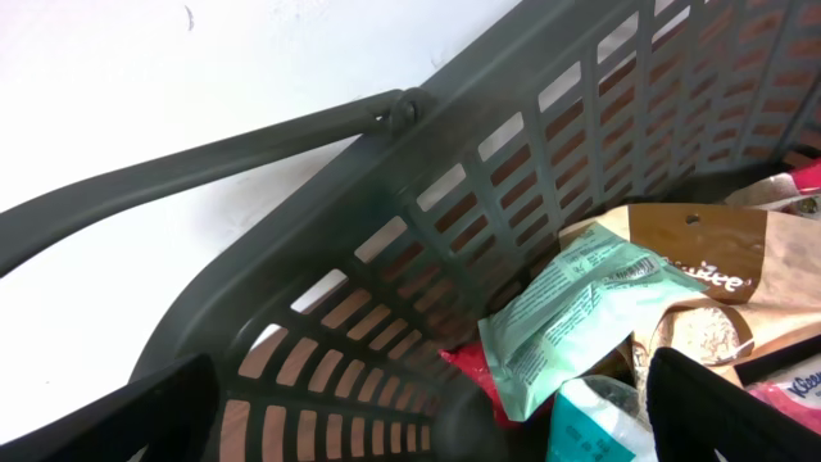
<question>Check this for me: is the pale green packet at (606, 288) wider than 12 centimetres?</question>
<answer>no</answer>
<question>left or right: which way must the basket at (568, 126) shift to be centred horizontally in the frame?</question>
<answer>left</answer>
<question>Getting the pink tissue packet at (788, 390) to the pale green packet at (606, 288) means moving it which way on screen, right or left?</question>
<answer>left</answer>
